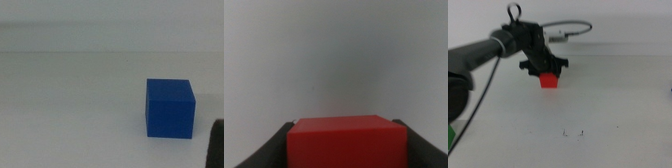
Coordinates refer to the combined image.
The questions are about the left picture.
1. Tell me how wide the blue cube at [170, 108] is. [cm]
5 cm.
